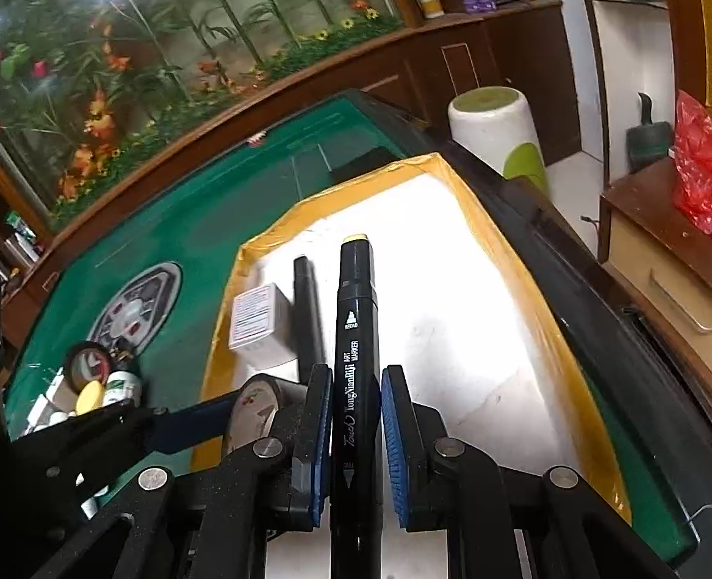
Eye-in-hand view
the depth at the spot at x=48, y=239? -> approx. 129.0 cm
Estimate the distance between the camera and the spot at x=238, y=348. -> approx. 23.6 cm
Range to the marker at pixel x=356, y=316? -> approx. 12.7 cm
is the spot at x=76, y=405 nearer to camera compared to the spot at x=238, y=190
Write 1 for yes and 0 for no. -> 1
